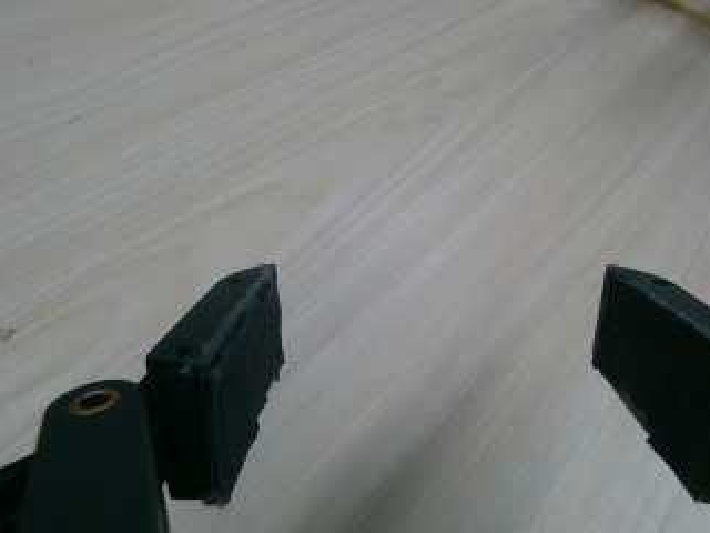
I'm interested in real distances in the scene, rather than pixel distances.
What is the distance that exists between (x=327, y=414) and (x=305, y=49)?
200mm

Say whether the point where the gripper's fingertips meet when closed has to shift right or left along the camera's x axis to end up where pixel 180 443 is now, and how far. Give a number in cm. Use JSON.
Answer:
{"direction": "left", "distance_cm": 4.4}

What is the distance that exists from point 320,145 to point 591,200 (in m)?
0.125

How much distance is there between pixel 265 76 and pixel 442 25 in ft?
0.392

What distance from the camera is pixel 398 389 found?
0.153 meters

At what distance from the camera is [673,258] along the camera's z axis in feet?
0.624

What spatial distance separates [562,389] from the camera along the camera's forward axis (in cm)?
15.5

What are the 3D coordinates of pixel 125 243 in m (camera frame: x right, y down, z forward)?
(-0.083, -0.009, 0.183)

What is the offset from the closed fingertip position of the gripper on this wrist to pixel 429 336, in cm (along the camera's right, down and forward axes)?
(0.6, 1.8, 5.4)

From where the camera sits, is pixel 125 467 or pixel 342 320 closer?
pixel 125 467

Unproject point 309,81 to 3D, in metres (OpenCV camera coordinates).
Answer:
(-0.023, -0.095, 0.247)

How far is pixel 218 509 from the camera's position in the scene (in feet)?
0.433

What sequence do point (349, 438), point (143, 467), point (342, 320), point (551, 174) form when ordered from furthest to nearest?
point (551, 174), point (342, 320), point (349, 438), point (143, 467)

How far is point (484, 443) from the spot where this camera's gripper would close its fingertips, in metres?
0.061

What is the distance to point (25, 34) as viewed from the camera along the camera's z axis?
0.839 ft

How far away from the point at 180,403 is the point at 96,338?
0.110 meters

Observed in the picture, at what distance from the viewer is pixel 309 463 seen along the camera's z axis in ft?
0.458

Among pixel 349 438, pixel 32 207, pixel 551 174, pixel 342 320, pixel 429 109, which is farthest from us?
pixel 429 109

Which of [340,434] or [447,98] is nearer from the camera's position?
[340,434]

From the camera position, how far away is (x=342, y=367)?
157mm

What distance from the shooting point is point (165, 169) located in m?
0.205

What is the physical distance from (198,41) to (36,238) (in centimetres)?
14.0

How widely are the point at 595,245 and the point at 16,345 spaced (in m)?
0.211

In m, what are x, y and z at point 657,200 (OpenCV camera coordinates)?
(0.140, -0.030, 0.210)

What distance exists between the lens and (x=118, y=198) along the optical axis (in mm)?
195

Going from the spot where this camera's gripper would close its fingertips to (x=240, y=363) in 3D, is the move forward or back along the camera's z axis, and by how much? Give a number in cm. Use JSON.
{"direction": "back", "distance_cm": 3.5}

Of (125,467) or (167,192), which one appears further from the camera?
(167,192)
